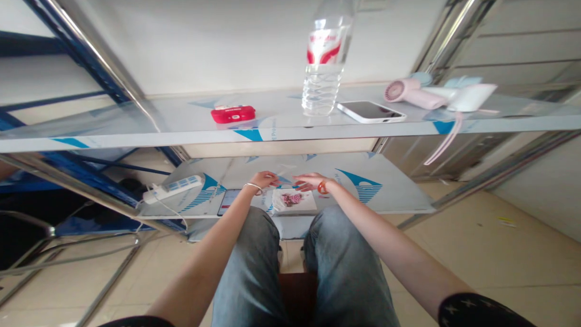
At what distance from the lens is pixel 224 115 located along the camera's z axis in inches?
11.42

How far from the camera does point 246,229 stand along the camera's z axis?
31.8cm

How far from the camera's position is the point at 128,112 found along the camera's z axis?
1.964 ft

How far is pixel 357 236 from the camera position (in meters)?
0.313

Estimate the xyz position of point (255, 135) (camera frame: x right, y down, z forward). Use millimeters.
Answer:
(-66, -68, 280)

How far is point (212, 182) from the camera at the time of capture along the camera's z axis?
0.721 meters

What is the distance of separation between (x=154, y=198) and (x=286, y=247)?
78.2 centimetres

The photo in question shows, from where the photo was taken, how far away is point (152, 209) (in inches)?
22.59

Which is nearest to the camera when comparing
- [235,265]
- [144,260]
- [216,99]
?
[235,265]

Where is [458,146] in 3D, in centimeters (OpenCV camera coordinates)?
(123.2, -16.1, 123.2)

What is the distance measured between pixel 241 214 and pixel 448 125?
1.444ft

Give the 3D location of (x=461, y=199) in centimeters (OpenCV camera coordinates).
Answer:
(54.3, 15.3, 52.9)

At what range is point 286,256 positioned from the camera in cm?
84.3

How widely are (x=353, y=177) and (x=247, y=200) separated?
563mm

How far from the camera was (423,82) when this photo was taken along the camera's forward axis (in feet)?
1.357

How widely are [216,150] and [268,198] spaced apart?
588 mm

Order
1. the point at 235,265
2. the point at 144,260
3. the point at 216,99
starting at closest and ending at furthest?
1. the point at 235,265
2. the point at 216,99
3. the point at 144,260

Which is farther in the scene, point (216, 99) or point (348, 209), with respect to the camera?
point (216, 99)

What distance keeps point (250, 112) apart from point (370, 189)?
62.9 centimetres

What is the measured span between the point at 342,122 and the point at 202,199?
0.660 m

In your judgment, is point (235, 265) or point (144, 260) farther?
point (144, 260)

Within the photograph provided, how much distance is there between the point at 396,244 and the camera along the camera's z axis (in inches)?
9.83
